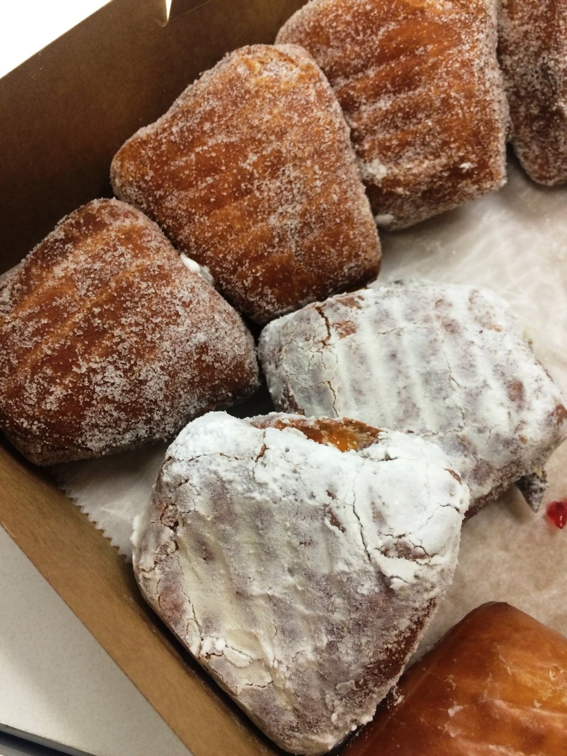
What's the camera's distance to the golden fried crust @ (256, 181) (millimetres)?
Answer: about 350 mm
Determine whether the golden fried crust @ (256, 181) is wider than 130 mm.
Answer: no
